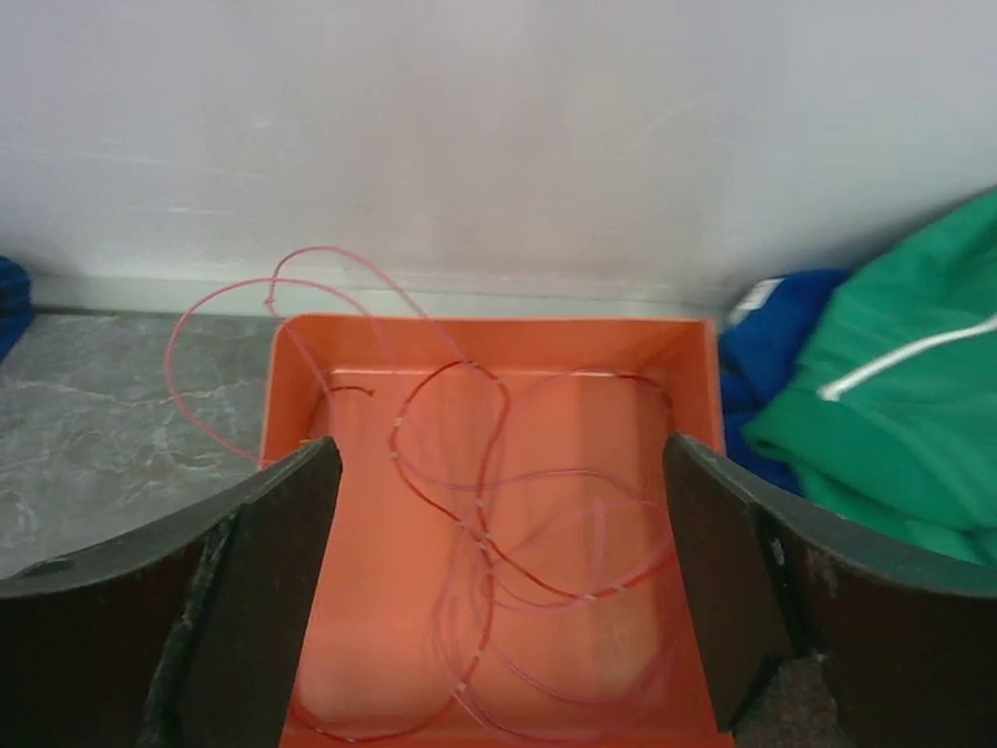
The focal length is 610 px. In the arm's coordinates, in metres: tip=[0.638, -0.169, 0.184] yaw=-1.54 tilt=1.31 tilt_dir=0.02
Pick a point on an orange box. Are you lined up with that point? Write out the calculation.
Orange box: at (371, 678)
Spot straight below the gripper: (486, 555)
Gap right in the image ≈ -0.051 m
Gap up in the image ≈ -0.054 m
Image right, in the arm's axes = (cos(yaw), sin(yaw)) = (cos(-1.54), sin(-1.54)) = (0.031, -1.000)
Image up, in the arm's axes = (-sin(yaw), cos(yaw)) = (1.000, 0.031)
Move = gap right × image right + gap up × image up = -0.051 × (0.031, -1.000) + (-0.054) × (1.000, 0.031) = (-0.056, 0.049) m
Goal = tip + move = (0.638, -0.169) + (-0.056, 0.049) = (0.582, -0.120) m
Length of the move = √((-0.056)² + 0.049²) = 0.074 m
Lined up (within 0.02 m)? 0.074 ≥ 0.02, so no
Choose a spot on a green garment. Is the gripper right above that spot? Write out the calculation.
Green garment: at (888, 443)
Spot straight below the gripper: (486, 555)
Gap right in the image ≈ 0.154 m
Gap up in the image ≈ 0.029 m
Image right, in the arm's axes = (cos(yaw), sin(yaw)) = (cos(-1.54), sin(-1.54)) = (0.031, -1.000)
Image up, in the arm's axes = (-sin(yaw), cos(yaw)) = (1.000, 0.031)
Move = gap right × image right + gap up × image up = 0.154 × (0.031, -1.000) + 0.029 × (1.000, 0.031) = (0.034, -0.153) m
Goal = tip + move = (0.638, -0.169) + (0.034, -0.153) = (0.672, -0.322) m
Length of the move = √(0.034² + (-0.153)²) = 0.157 m
Lined up (within 0.02 m)? 0.157 ≥ 0.02, so no
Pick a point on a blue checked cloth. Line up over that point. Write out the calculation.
Blue checked cloth: at (16, 284)
Spot straight below the gripper: (486, 555)
Gap right in the image ≈ -0.251 m
Gap up in the image ≈ 0.133 m
Image right, in the arm's axes = (cos(yaw), sin(yaw)) = (cos(-1.54), sin(-1.54)) = (0.031, -1.000)
Image up, in the arm's axes = (-sin(yaw), cos(yaw)) = (1.000, 0.031)
Move = gap right × image right + gap up × image up = -0.251 × (0.031, -1.000) + 0.133 × (1.000, 0.031) = (0.125, 0.255) m
Goal = tip + move = (0.638, -0.169) + (0.125, 0.255) = (0.763, 0.086) m
Length of the move = √(0.125² + 0.255²) = 0.284 m
Lined up before moving (within 0.02 m)? 0.284 ≥ 0.02, so no
